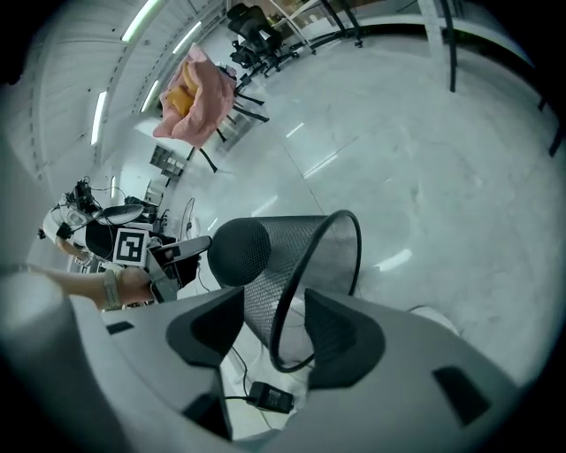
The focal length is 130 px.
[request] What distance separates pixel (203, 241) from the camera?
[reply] Around 25.5 centimeters.
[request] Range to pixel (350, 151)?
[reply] Around 33.5 centimeters.
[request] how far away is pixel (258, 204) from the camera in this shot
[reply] Around 52.4 centimeters.
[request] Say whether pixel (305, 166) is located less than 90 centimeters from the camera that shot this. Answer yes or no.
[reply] Yes.
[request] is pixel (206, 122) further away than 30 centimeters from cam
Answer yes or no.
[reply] Yes.
